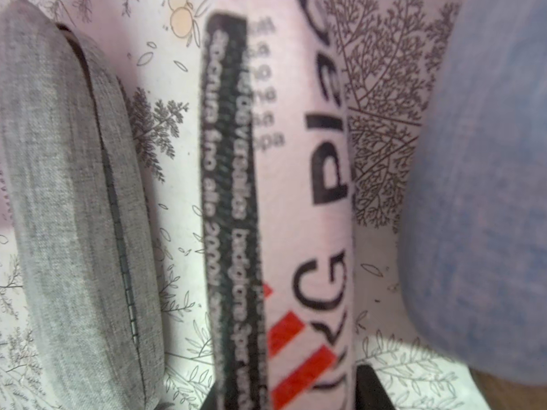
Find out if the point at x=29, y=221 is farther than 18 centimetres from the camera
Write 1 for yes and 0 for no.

0

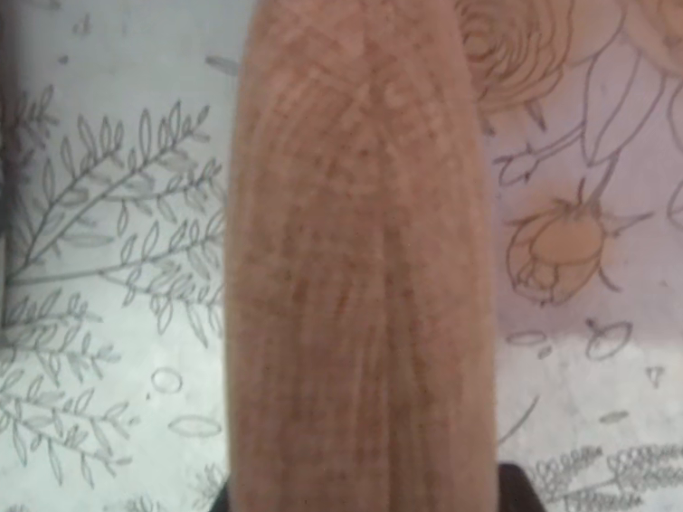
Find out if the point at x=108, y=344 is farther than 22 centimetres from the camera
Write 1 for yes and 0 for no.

0

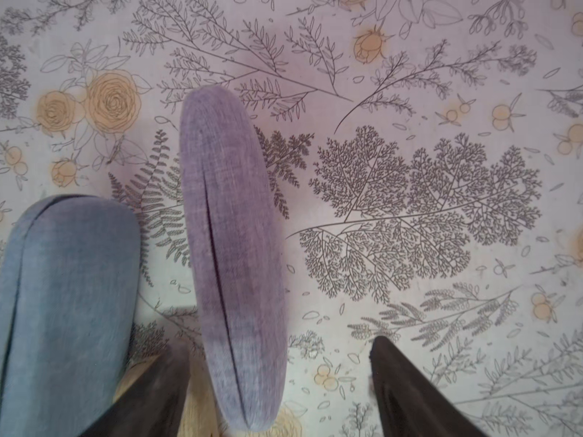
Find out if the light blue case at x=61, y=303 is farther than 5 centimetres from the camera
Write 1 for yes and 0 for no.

1

